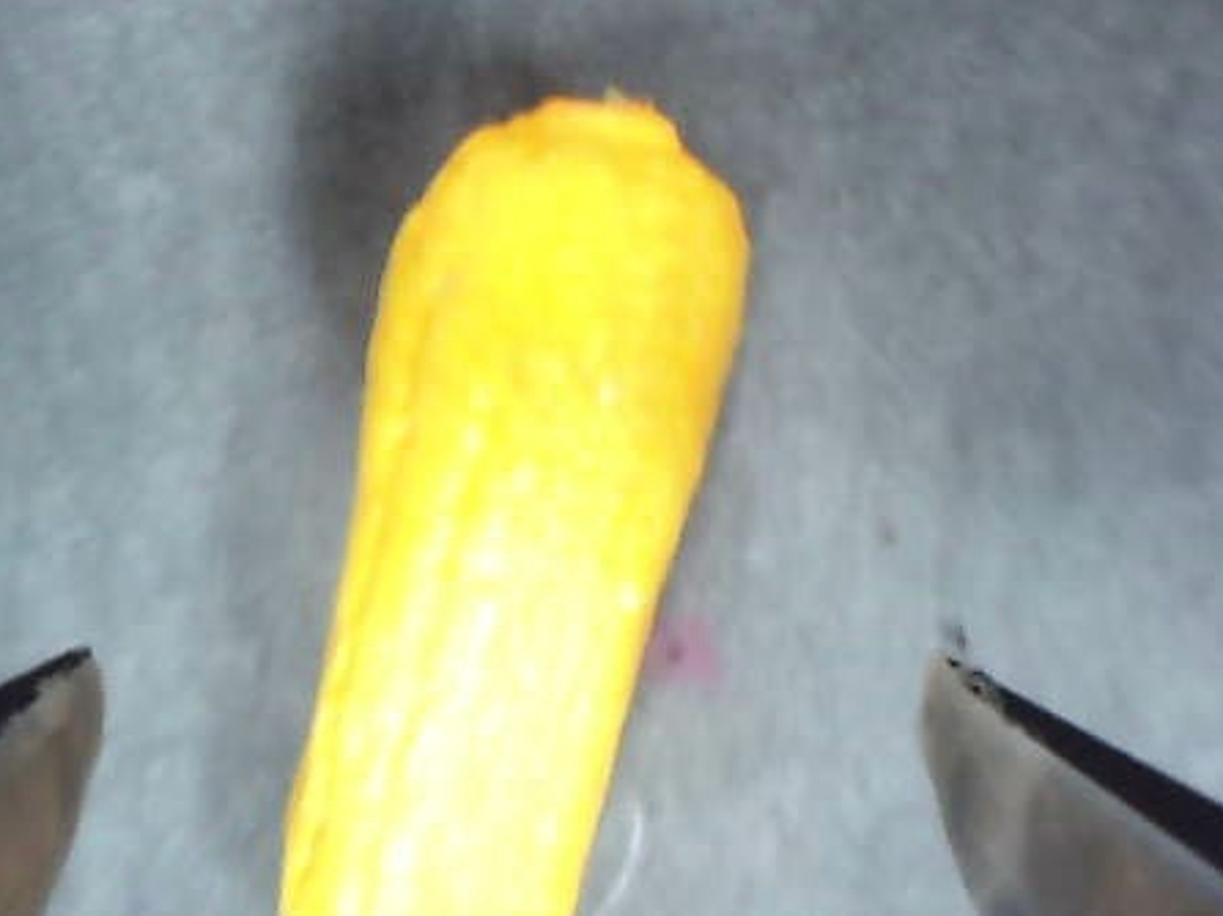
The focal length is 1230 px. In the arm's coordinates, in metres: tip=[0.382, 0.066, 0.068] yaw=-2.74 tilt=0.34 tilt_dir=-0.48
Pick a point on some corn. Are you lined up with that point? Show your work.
Corn: pixel (541, 478)
Going straight down, the gripper lands at: (573, 694)
Error right in the image ≈ -0.004 m
Error up in the image ≈ 0.024 m
Image right, in the arm's axes = (cos(yaw), sin(yaw)) = (cos(-2.74), sin(-2.74)) = (-0.920, -0.391)
Image up, in the arm's axes = (-sin(yaw), cos(yaw)) = (0.391, -0.920)
Move = error right × image right + error up × image up = -0.004 × (-0.920, -0.391) + 0.024 × (0.391, -0.920) = (0.013, -0.021) m
Target = tip + move = (0.382, 0.066) + (0.013, -0.021) = (0.395, 0.045) m
Distance to move = √(0.013² + (-0.021)²) = 0.025 m
Lined up (within 0.02 m)? 0.025 ≥ 0.02, so no
